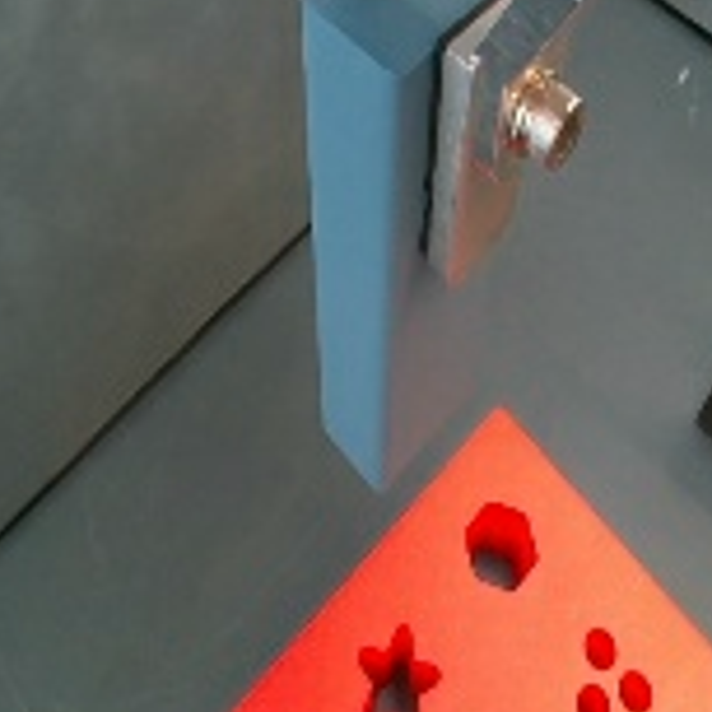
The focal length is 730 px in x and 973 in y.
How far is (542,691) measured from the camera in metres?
0.324

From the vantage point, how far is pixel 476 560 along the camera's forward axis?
39.1 centimetres

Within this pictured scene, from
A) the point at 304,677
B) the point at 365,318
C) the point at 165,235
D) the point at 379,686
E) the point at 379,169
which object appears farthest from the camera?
the point at 165,235

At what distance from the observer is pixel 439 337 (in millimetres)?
177

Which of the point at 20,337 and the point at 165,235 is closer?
the point at 20,337

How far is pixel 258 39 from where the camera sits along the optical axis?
464 millimetres

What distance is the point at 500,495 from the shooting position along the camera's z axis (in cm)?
36.3

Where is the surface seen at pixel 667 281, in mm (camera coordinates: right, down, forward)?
(206, -37, 474)

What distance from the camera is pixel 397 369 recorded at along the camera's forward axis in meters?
0.169

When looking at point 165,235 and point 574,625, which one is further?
point 165,235

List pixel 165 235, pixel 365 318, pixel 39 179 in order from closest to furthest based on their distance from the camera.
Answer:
pixel 365 318, pixel 39 179, pixel 165 235

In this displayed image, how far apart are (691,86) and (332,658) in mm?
428

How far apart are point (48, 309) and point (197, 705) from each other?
0.602ft

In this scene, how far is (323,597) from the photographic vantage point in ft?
1.300

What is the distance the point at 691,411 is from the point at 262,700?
0.281 m

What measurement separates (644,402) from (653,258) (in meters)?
0.087

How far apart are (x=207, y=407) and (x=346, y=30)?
34.3 cm

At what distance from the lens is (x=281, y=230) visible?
486 mm

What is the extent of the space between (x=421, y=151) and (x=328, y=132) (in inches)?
0.74

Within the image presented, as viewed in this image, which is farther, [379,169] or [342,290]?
[342,290]

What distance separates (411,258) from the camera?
14.8 centimetres

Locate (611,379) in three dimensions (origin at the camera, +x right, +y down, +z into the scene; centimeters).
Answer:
(15.8, 1.1, 44.5)

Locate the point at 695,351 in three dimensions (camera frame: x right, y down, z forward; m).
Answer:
(0.214, -0.002, 0.451)
